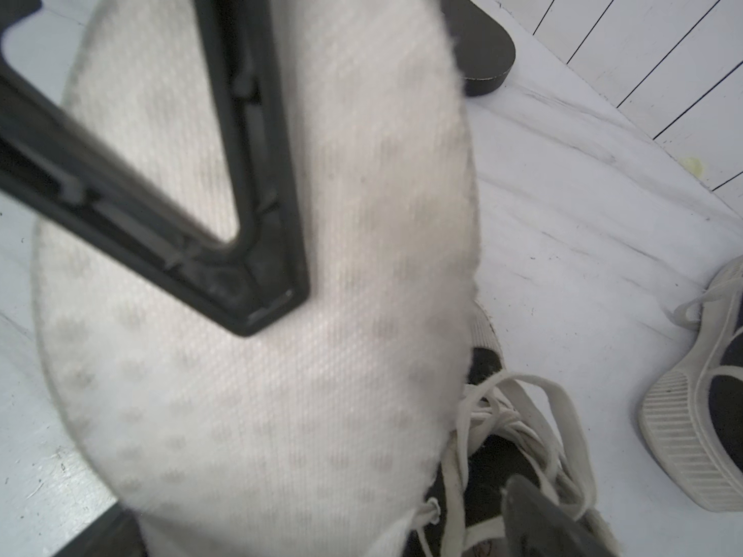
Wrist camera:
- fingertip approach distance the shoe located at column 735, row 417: 9 centimetres
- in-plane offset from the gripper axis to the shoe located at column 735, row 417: right: 23 centimetres / down: 6 centimetres
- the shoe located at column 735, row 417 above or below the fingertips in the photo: above
